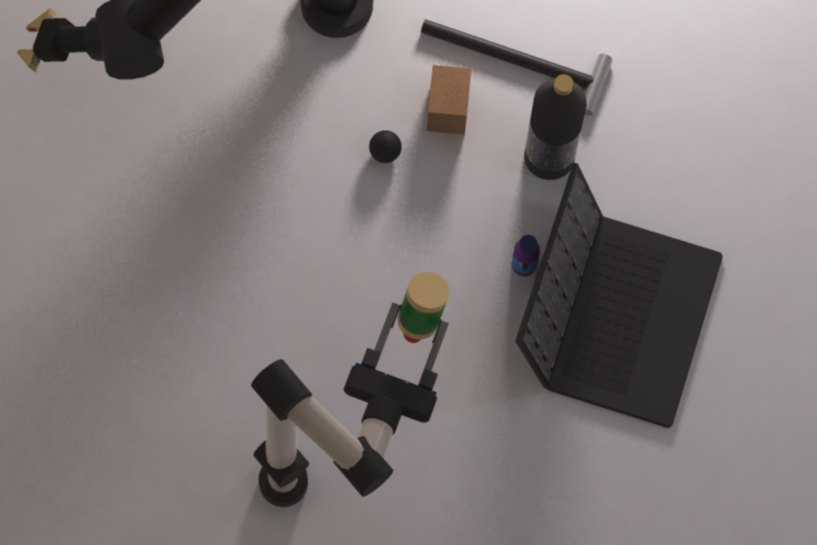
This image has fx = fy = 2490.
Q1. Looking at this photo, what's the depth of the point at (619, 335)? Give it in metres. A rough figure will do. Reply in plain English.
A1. The camera is 4.2 m from the point at (619, 335).

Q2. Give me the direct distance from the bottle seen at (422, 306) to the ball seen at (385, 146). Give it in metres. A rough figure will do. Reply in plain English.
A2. Best guess: 0.6 m.

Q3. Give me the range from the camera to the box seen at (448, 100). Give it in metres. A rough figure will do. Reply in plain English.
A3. The box seen at (448, 100) sits about 4.2 m away.

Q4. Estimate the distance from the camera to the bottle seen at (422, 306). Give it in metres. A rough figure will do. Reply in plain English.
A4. That's 3.8 m.

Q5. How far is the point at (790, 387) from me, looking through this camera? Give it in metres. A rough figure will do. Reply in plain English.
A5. It's about 4.2 m away.

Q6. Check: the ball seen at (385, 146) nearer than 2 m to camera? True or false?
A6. false

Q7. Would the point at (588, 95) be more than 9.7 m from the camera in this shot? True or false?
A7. false

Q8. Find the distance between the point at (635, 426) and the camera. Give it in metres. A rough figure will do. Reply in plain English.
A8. About 4.1 m.

